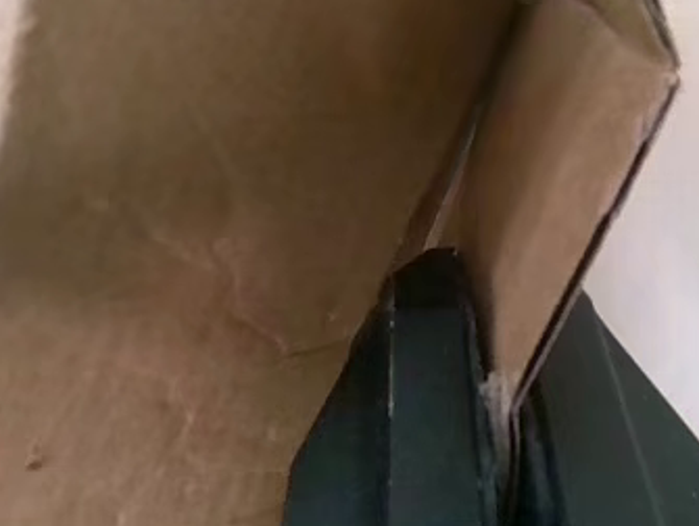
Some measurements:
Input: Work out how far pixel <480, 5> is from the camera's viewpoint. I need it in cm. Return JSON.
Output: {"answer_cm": 7.8}
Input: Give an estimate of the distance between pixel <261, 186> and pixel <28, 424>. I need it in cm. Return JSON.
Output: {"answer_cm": 3.4}
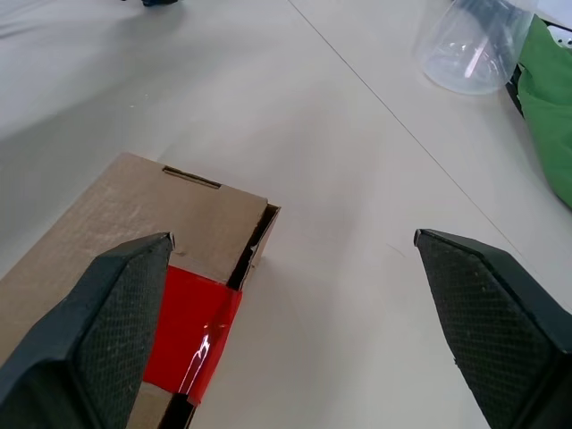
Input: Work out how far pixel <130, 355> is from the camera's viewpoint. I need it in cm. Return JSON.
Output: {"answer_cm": 7.2}
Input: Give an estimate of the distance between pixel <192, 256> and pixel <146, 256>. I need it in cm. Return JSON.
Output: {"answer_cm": 7.4}
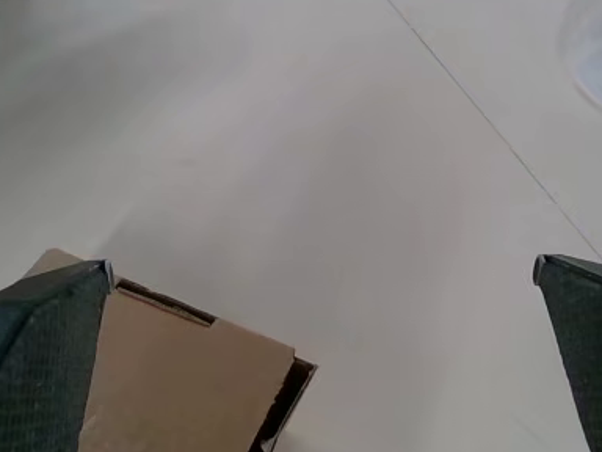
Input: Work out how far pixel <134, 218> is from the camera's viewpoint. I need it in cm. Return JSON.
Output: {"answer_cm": 28.4}
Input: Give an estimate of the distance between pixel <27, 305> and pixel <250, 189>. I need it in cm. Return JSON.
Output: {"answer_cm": 23.4}
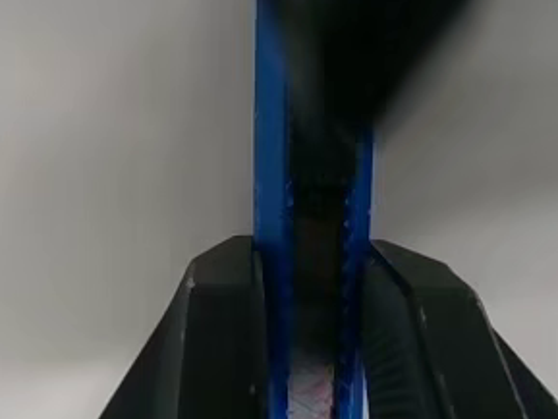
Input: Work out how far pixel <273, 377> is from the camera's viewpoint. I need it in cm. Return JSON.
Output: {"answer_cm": 9.8}
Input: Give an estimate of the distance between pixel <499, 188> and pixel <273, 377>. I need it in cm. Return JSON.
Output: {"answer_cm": 3.9}
